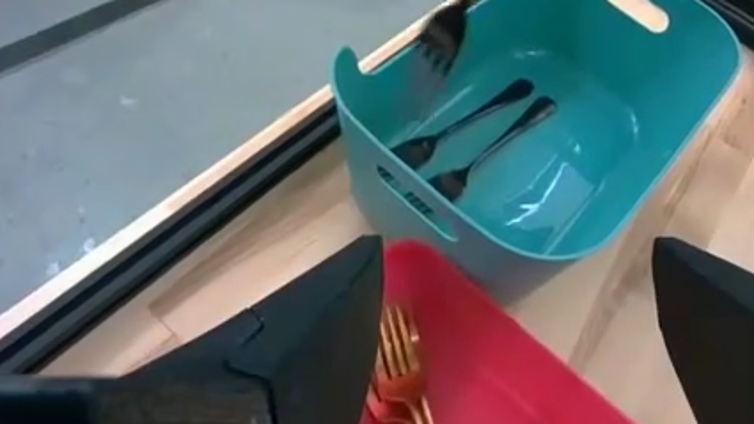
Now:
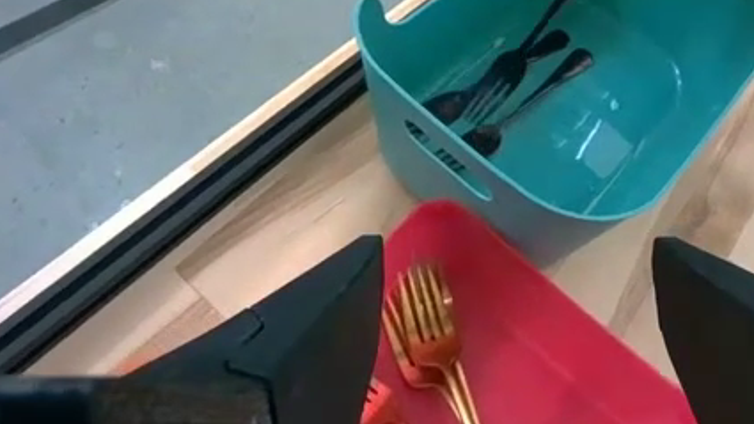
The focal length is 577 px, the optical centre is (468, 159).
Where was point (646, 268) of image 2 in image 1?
[605, 306]
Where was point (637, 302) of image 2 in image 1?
[597, 337]
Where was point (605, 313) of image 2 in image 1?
[566, 349]
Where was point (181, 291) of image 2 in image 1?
[153, 329]
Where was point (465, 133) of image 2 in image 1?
[432, 178]
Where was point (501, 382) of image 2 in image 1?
[465, 417]
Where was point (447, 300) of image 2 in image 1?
[414, 338]
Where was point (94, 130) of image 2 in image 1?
[59, 168]
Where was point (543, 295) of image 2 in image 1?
[506, 332]
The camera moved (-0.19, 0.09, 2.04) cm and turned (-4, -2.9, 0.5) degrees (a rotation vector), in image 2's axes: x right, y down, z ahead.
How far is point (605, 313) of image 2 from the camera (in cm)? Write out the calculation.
Match in image 1: (566, 349)
Lens distortion: small
With the camera's turn undone = (566, 349) rotated by (4, 2.9, -0.5) degrees = (596, 306)
Disparity in x = 596 - 605 = -9 px, too small to triangulate
Estimated depth ~ 36.3 cm
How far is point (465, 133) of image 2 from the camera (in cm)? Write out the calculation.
Match in image 1: (432, 178)
Lens distortion: small
With the camera's turn undone = (432, 178) rotated by (4, 2.9, -0.5) degrees = (461, 138)
Disparity in y = 138 - 133 = 5 px, too small to triangulate
Estimated depth ~ 41.0 cm
